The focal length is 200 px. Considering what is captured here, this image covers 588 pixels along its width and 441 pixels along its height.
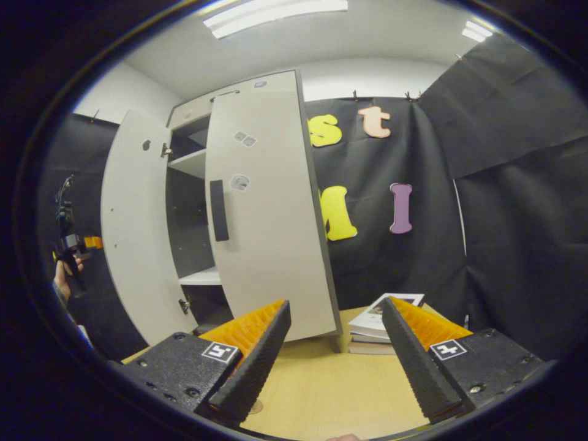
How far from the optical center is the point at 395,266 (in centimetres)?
94.1

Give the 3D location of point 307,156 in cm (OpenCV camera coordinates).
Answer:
(3.1, -19.0, 49.0)

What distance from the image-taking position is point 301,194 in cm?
48.8

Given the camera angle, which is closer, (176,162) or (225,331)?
(225,331)

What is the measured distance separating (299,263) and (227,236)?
204mm

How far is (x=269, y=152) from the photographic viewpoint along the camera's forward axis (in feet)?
1.649

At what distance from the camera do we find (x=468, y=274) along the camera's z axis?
739 mm

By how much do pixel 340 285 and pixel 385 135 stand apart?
1.024 meters

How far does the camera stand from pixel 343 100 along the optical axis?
3.527 feet

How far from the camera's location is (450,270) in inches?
32.45

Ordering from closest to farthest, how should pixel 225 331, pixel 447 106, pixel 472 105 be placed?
pixel 225 331
pixel 472 105
pixel 447 106

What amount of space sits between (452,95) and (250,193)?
1.188 meters

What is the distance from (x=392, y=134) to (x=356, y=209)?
1.932ft

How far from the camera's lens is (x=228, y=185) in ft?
1.681

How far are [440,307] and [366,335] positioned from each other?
2.317ft

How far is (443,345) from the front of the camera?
5.3 centimetres

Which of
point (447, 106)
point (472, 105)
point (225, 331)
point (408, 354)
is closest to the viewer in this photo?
point (408, 354)

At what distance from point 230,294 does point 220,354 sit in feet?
1.597

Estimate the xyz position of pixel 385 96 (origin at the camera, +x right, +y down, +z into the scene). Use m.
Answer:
(0.599, -1.034, 1.036)

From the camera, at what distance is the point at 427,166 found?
2.894ft

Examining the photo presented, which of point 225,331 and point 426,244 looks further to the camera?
point 426,244

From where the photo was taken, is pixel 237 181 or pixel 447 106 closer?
pixel 237 181

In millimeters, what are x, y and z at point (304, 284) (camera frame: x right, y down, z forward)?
(22, 188, 485)
